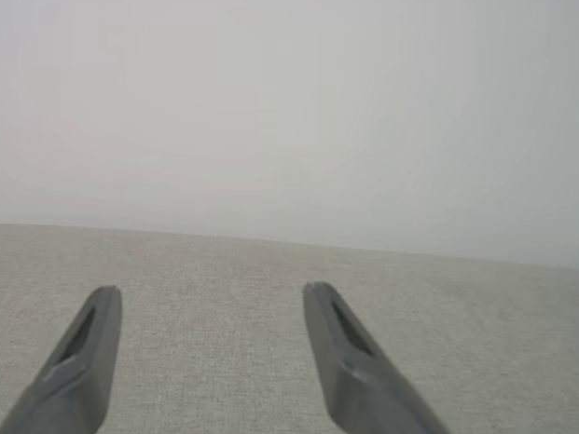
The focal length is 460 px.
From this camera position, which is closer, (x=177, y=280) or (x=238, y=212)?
(x=177, y=280)

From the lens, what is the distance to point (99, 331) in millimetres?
85

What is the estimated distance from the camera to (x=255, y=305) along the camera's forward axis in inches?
14.82

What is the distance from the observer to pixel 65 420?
0.224 ft

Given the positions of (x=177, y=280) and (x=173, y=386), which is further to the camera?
(x=177, y=280)

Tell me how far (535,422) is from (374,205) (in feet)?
1.432

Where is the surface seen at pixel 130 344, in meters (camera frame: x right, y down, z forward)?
(-0.112, 0.090, 0.310)

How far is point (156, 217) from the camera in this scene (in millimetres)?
668

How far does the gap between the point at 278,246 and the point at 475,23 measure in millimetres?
390

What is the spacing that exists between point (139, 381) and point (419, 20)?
54.6 cm

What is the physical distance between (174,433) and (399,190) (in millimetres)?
536

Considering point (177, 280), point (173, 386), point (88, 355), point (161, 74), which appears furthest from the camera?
point (161, 74)

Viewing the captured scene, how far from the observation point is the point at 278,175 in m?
0.672

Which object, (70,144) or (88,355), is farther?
(70,144)

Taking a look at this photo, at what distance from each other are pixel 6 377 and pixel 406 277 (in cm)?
35.5

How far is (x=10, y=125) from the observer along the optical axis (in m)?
0.582

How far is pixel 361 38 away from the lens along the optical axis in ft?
1.997

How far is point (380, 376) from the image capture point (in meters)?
0.080

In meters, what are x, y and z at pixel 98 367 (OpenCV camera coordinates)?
(-0.035, 0.028, 0.079)

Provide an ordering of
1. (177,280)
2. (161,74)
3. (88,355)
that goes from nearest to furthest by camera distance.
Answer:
(88,355)
(177,280)
(161,74)

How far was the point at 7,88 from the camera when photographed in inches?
22.13

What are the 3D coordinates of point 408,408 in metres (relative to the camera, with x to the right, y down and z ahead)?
(0.018, 0.030, 0.074)

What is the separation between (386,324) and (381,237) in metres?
0.370
